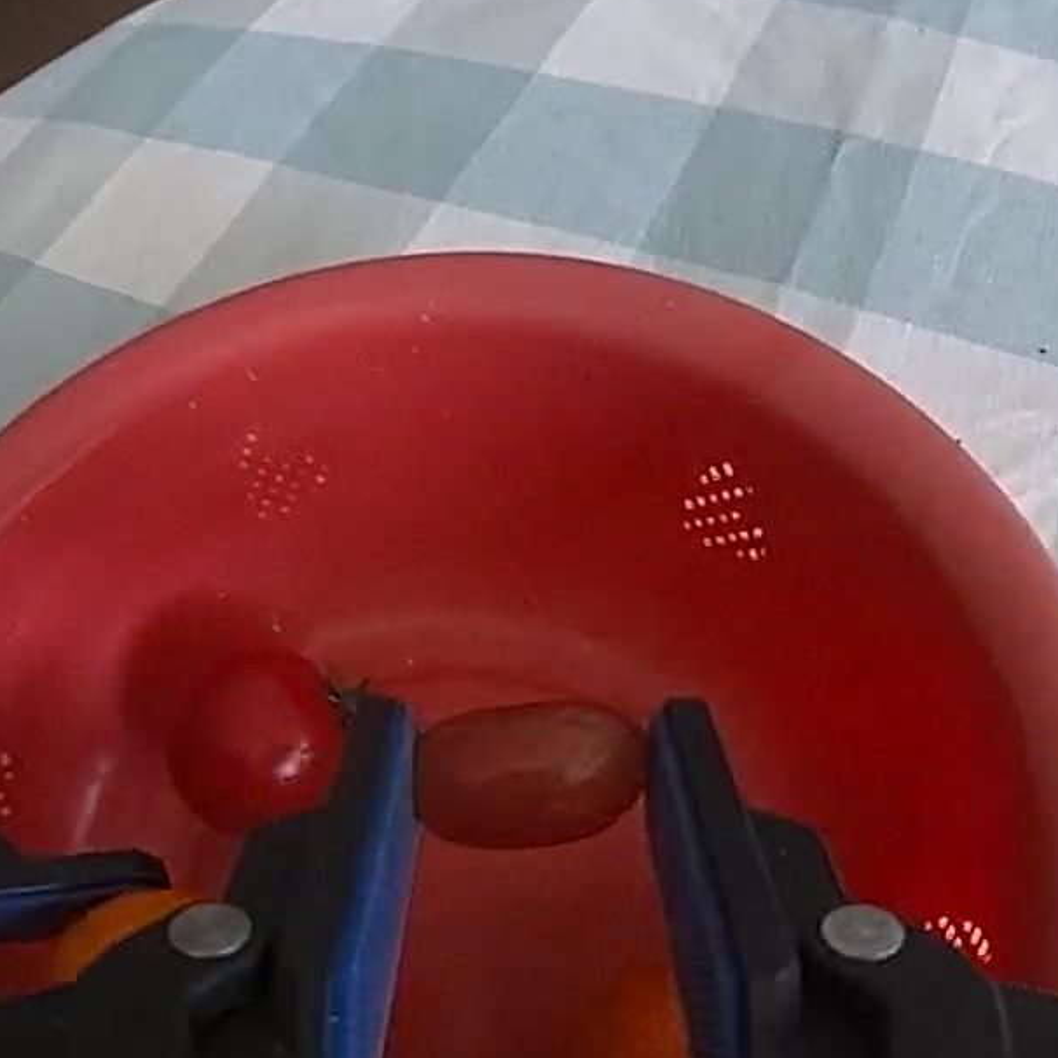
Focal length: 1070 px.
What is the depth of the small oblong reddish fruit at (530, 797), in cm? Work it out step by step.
True size ≈ 1.7 cm
Edge pixels: (530, 704), (530, 849)
Apparent size = 849 - 704 = 145 px
Distance from the camera = focal length × true size / apparent size = 1070 × 1.7 / 145 = 12.5 cm
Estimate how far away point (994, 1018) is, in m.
0.067
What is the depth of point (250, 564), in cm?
19.2
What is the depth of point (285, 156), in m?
0.283
